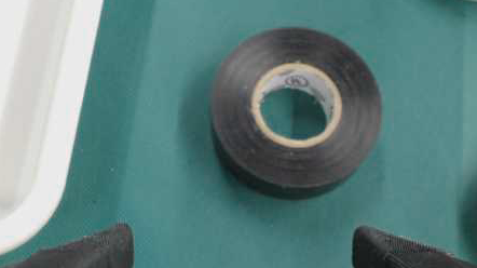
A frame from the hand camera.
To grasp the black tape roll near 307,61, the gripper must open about 2.7 inches.
